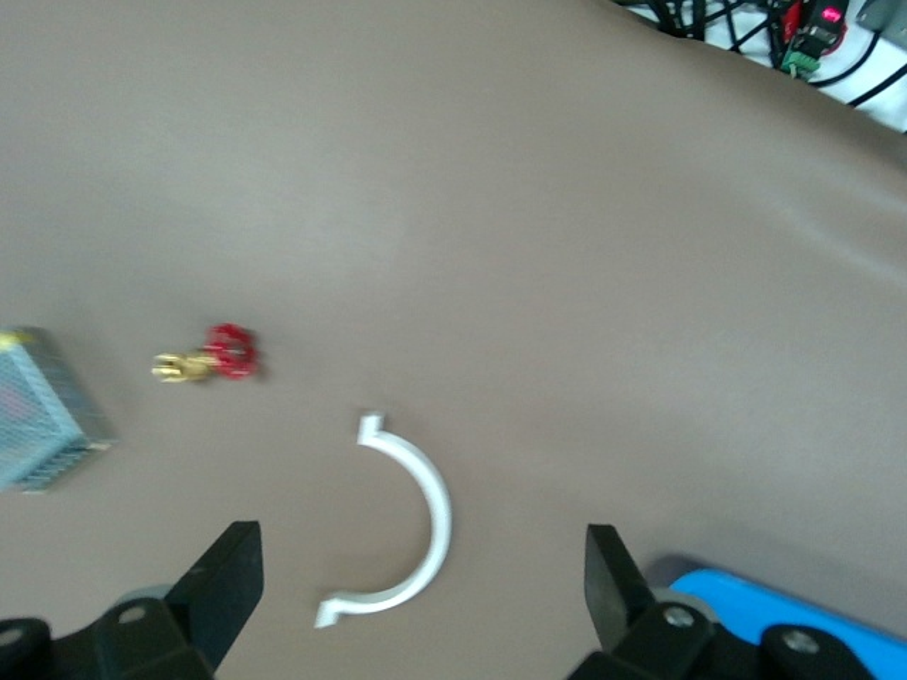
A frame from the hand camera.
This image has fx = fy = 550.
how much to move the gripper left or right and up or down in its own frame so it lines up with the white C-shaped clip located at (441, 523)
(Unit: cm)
left by 0.5 centimeters and down by 12.2 centimeters

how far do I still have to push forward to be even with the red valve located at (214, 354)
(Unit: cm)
30.5 centimeters

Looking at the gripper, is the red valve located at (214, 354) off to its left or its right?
left

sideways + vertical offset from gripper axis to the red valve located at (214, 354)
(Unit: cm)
left by 19.7 centimeters and up by 2.8 centimeters

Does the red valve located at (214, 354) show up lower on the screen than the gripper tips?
no

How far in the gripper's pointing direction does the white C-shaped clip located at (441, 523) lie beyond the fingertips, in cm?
31.1 centimeters

